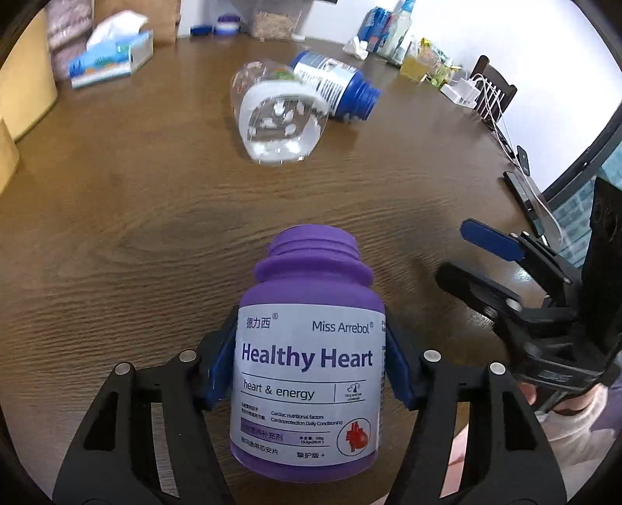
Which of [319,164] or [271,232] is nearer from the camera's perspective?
[271,232]

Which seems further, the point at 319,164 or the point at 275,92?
the point at 319,164

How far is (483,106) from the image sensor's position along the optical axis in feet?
1.910

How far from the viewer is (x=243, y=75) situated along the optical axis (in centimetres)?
15.2

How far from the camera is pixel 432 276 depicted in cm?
17.7

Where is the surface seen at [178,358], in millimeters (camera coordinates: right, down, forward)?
(-47, 41, 71)

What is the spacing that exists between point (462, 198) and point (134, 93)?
43.4cm

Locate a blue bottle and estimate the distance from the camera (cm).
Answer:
(334,87), 20.0 cm

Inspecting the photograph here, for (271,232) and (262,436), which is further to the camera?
(271,232)

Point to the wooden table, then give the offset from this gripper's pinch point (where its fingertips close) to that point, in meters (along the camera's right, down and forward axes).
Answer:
(136, 233), offset (-0.113, -0.043, -0.003)

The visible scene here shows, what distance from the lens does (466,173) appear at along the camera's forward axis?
290 millimetres

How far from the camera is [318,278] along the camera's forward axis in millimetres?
85

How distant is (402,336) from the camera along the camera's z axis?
85 mm

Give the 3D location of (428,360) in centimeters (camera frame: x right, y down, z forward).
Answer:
(4.2, 4.0, 7.0)

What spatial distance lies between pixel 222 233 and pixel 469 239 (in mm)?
185

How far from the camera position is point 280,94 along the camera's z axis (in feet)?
0.447

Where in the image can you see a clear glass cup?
(278, 113)

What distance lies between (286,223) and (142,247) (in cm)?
9.8

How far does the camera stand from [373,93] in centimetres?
20.7

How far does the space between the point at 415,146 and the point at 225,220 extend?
0.254 meters
